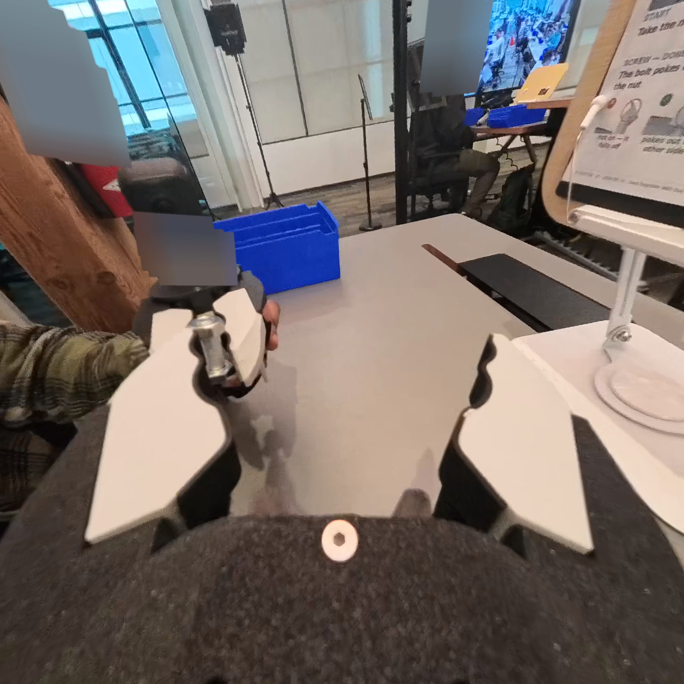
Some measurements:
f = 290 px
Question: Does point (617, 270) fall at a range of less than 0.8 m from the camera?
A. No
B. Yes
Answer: A

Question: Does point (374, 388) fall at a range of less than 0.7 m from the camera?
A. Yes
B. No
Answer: A

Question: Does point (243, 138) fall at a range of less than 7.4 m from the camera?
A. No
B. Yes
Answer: B

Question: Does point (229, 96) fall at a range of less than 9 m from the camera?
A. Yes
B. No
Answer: A

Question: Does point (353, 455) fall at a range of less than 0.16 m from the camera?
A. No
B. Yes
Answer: A

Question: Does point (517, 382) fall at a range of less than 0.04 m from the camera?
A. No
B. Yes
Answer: A

